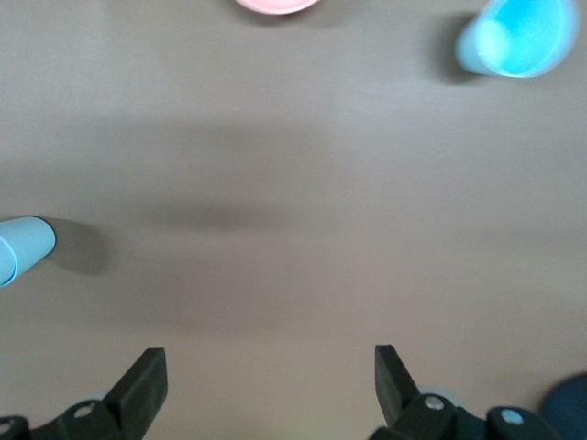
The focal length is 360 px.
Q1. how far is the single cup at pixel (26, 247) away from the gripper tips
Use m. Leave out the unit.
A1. 0.423

